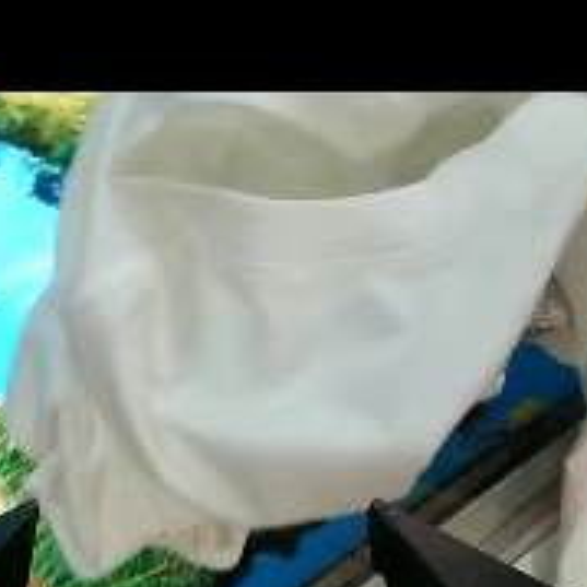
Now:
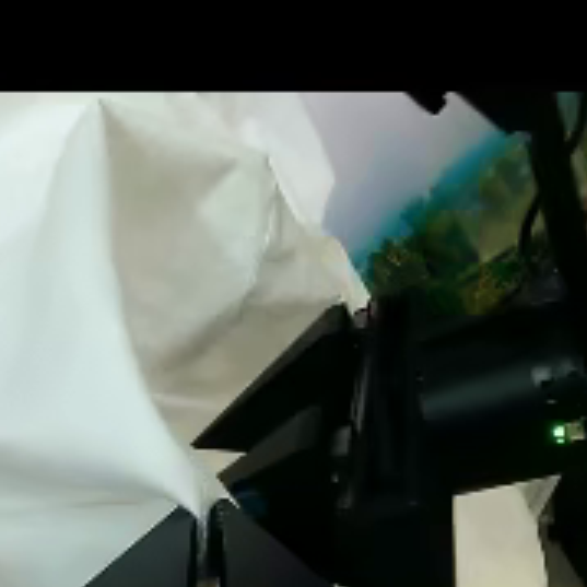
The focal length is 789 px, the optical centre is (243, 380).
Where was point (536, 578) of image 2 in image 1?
out of view
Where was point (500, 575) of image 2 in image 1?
out of view
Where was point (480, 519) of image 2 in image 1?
out of view
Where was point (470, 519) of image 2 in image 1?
out of view
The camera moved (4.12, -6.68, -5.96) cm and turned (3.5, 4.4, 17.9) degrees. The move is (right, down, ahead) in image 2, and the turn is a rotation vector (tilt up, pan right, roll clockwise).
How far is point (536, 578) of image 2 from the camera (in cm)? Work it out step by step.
Same point in image 1: out of view, so can't triangulate
Depth ≈ 54.9 cm
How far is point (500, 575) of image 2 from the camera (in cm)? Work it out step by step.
Same point in image 1: out of view, so can't triangulate
Depth ≈ 53.6 cm
